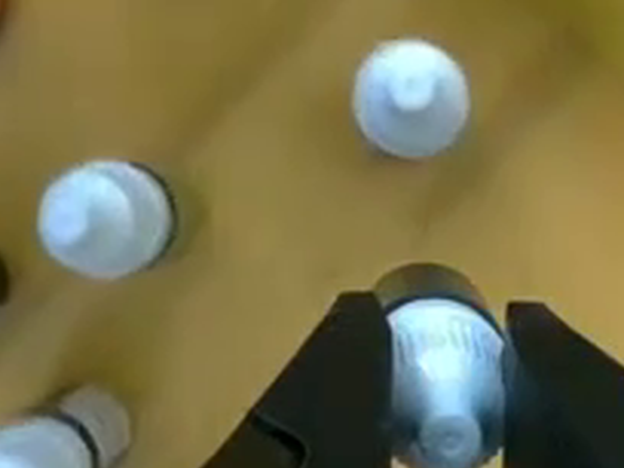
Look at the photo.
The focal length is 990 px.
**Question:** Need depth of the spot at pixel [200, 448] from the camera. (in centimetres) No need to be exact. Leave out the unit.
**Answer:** 19

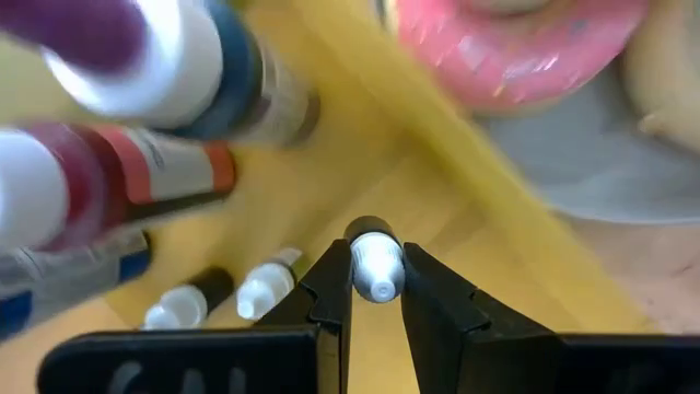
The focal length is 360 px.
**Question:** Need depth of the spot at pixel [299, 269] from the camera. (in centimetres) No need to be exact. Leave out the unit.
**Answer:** 15

